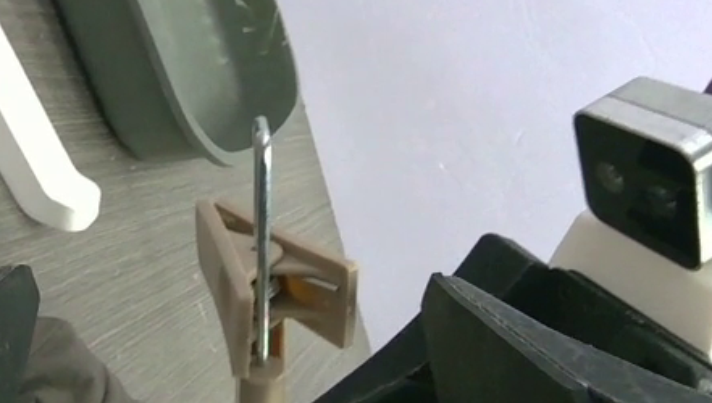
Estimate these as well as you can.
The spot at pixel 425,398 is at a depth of 21 cm.
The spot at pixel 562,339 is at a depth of 11 cm.
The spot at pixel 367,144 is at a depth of 87 cm.
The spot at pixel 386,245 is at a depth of 88 cm.
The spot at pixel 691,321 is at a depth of 20 cm.
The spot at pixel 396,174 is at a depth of 87 cm.
